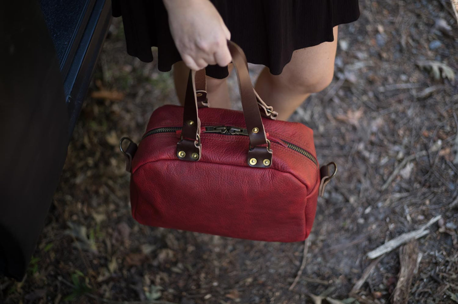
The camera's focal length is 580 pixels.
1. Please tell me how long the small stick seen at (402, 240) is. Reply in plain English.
Looks like 16.5 cm.
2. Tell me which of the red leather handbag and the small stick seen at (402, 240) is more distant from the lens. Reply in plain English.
The small stick is the more distant one.
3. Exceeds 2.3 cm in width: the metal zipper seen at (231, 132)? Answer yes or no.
no
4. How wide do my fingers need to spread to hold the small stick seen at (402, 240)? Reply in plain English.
Somewhere near 1.7 cm.
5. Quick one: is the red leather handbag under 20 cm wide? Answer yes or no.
no
